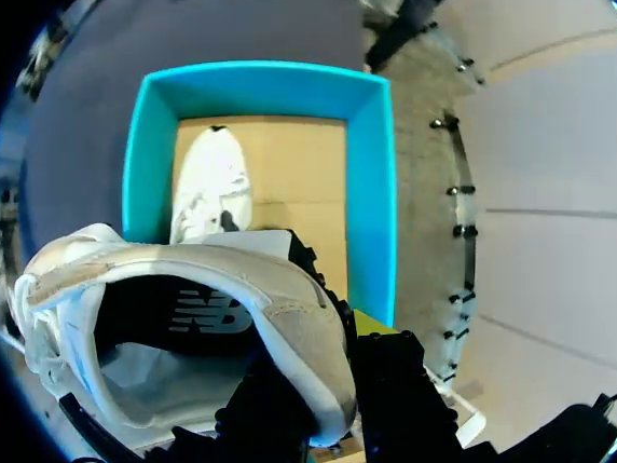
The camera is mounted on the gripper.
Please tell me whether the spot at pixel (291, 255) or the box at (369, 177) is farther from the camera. For the spot at pixel (291, 255) versus the box at (369, 177), the deeper object is the box at (369, 177).
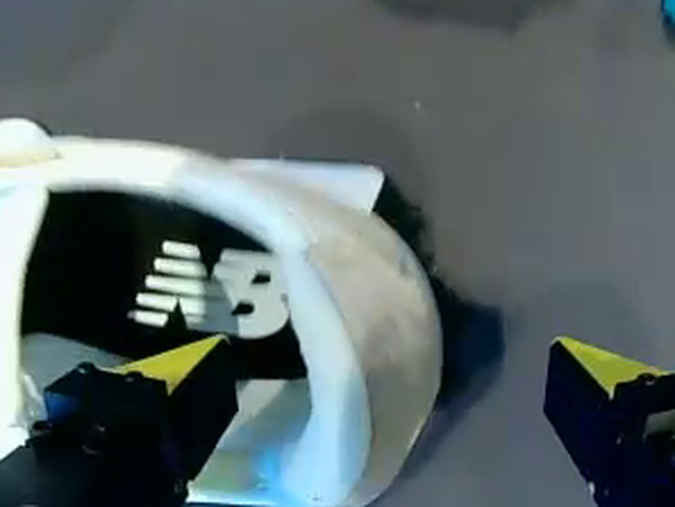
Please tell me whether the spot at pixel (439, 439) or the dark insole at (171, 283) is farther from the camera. For the spot at pixel (439, 439) versus the dark insole at (171, 283), the deeper object is the spot at pixel (439, 439).
